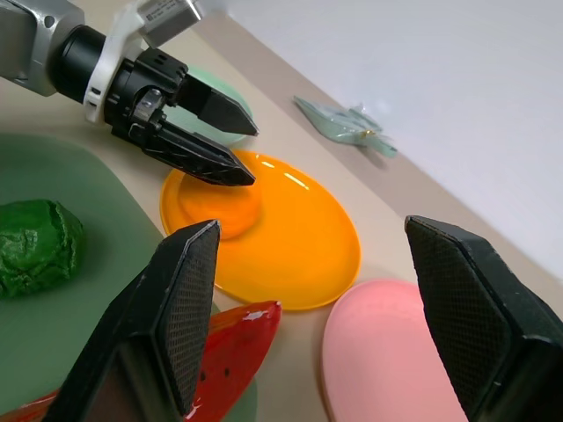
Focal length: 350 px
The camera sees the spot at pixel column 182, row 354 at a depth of 7 centimeters.
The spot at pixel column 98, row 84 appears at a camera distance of 22 centimeters.
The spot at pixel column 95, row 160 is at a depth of 32 centimeters.
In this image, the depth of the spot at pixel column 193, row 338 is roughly 8 centimeters.
